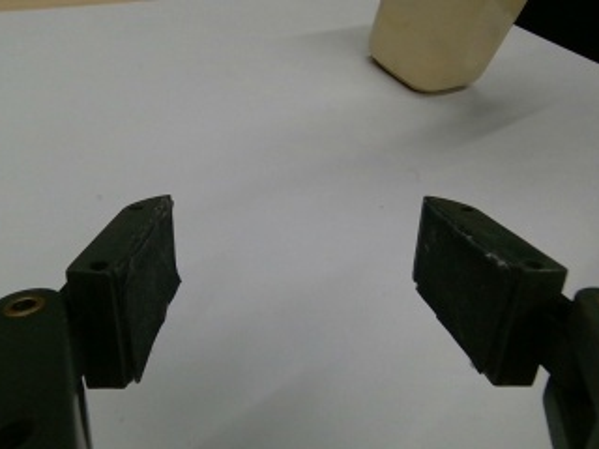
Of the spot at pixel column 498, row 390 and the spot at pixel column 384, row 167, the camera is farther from the spot at pixel column 384, row 167.
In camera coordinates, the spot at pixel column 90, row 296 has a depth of seven centimetres.
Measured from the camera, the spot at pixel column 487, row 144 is thirty-one centimetres away.
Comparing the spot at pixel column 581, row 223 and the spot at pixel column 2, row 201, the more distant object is the spot at pixel column 581, row 223.
